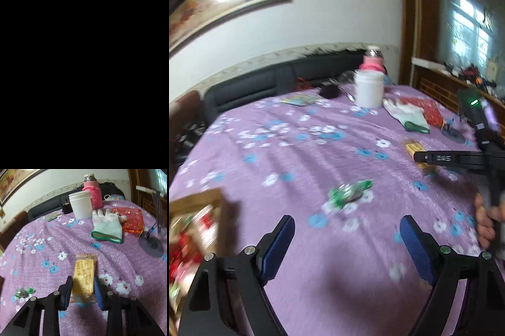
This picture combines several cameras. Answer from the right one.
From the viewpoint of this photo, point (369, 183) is 23.2cm away.
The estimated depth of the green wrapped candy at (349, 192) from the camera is 20.8cm.
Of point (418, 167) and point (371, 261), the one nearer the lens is point (371, 261).
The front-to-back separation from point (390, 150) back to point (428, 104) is 13.6cm.
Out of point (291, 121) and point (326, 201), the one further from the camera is point (291, 121).
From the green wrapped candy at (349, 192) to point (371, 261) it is 9.3cm.
